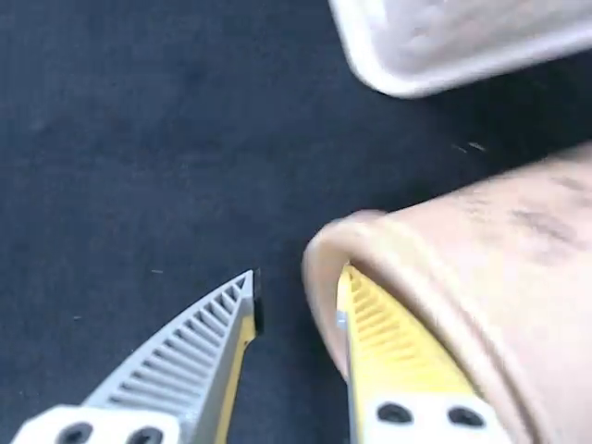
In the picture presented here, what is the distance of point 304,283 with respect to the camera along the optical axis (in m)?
0.172

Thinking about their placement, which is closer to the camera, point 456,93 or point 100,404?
point 100,404

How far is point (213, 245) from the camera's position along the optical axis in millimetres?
183

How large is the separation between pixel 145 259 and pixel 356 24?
0.145 metres

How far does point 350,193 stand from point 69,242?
13.0 cm

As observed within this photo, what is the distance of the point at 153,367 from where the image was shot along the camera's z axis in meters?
0.089

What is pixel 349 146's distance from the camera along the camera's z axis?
0.184 meters

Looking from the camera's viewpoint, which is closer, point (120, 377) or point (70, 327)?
point (120, 377)

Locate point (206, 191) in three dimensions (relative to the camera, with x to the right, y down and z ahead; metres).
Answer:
(-0.040, -0.013, 0.190)

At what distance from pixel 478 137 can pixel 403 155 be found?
0.103 ft

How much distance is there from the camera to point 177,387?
84mm

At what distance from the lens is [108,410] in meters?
0.076

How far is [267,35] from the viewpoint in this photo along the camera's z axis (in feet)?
0.671

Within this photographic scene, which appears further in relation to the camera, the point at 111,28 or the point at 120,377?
the point at 111,28

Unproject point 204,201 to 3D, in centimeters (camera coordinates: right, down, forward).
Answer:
(-4.1, -0.9, 18.9)

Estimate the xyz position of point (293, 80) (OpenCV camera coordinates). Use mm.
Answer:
(0, -66, 197)

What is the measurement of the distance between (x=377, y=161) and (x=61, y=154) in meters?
0.153

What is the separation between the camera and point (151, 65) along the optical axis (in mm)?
211

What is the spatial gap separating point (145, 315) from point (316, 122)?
11.4cm

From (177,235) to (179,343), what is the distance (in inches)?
3.81

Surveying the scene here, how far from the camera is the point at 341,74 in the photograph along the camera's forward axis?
0.635 feet
